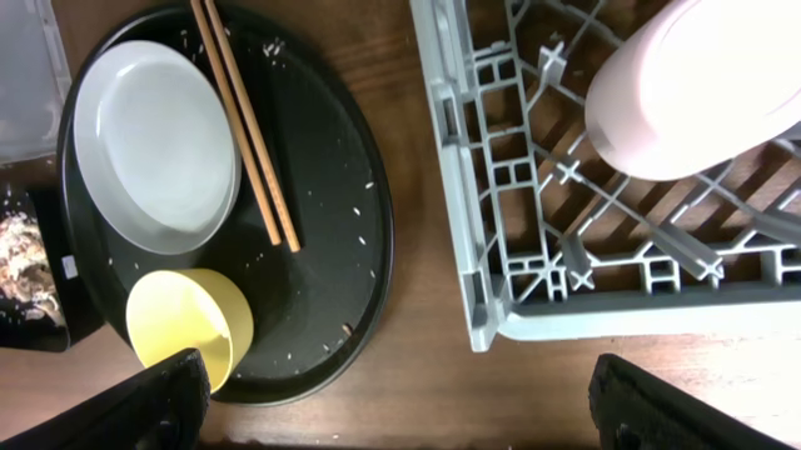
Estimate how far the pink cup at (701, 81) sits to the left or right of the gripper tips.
Measured sideways from the fingers, the position of the pink cup at (701, 81) is 11 centimetres to the right.

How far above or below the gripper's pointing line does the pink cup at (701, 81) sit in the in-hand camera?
Looking through the wrist camera, the vertical separation between the gripper's forward line and the pink cup at (701, 81) is 6 centimetres up.

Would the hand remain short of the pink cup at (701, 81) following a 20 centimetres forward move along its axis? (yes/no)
no

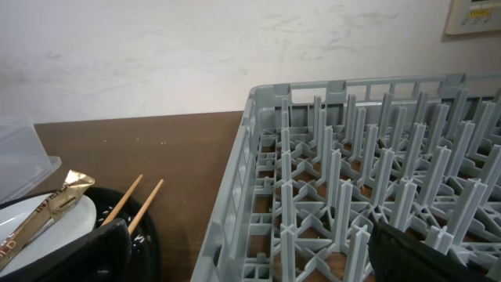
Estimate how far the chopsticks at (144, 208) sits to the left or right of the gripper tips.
Measured sideways from the fingers, the position of the chopsticks at (144, 208) is 14 centimetres to the left.

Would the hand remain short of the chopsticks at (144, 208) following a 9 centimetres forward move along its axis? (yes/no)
yes

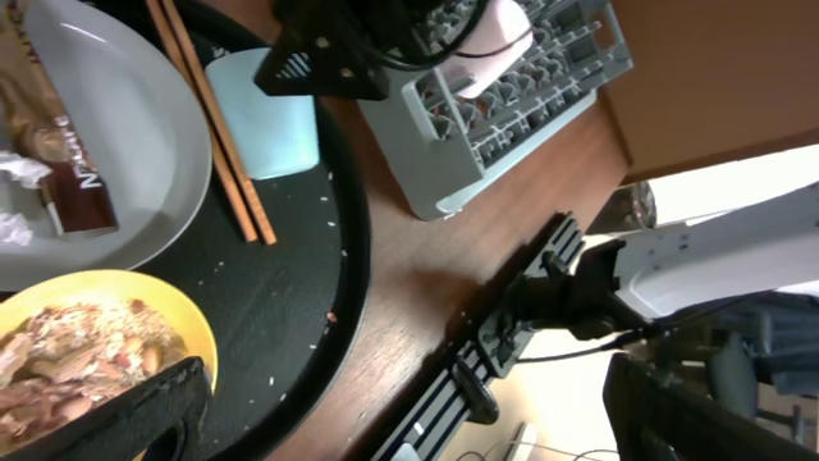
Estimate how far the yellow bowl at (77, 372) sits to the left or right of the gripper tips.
Measured sideways from the fingers, the position of the yellow bowl at (77, 372) is 19 centimetres to the left.

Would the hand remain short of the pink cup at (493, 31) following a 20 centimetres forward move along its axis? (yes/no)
yes

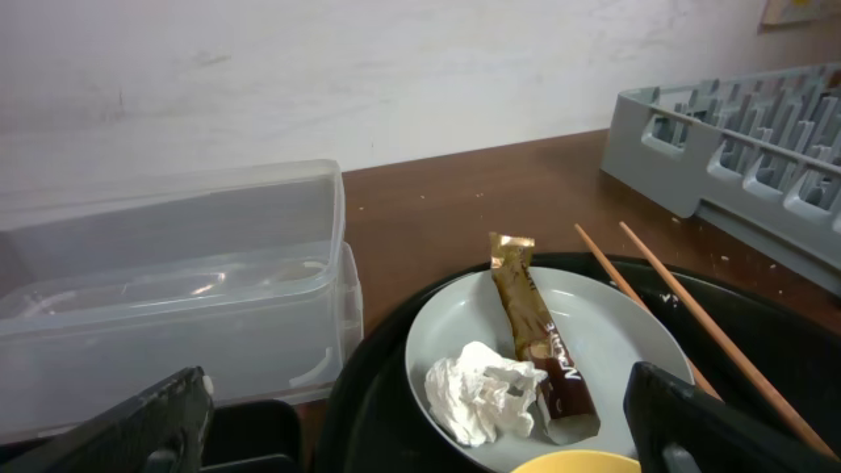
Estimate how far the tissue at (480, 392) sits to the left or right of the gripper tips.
Measured sideways from the fingers, the position of the tissue at (480, 392) is 4 centimetres to the right.

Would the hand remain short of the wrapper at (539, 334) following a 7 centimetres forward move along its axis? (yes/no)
yes

